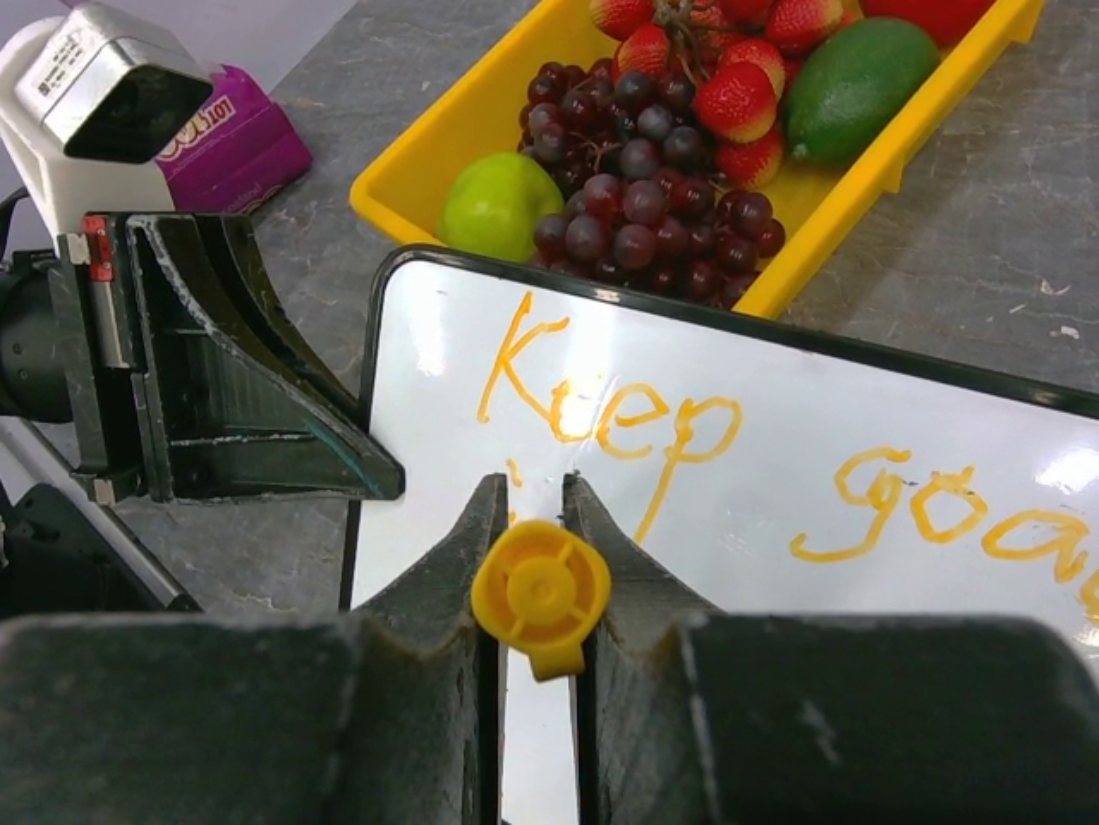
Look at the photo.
[request] Tell me if the yellow marker at (540,593) would slide into a 0.04m opening without touching the sides.
[reply] yes
